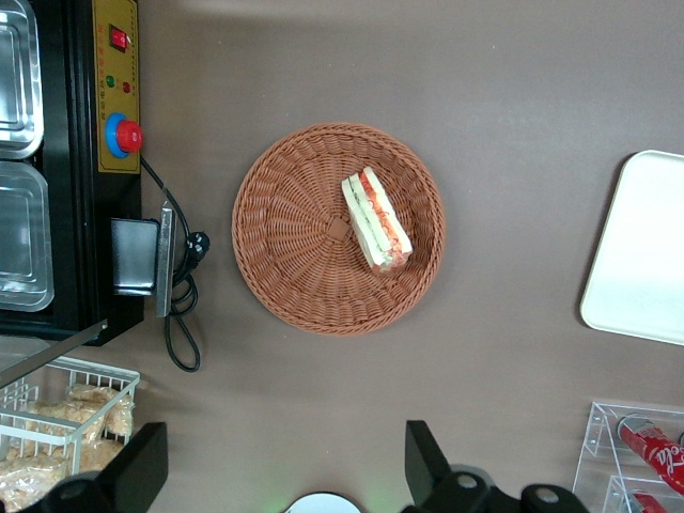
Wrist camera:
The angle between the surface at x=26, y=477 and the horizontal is 3°.
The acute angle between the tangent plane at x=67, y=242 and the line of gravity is 86°.
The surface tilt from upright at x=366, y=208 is 48°.
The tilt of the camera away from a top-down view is 10°.
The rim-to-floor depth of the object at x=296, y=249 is 42 mm.
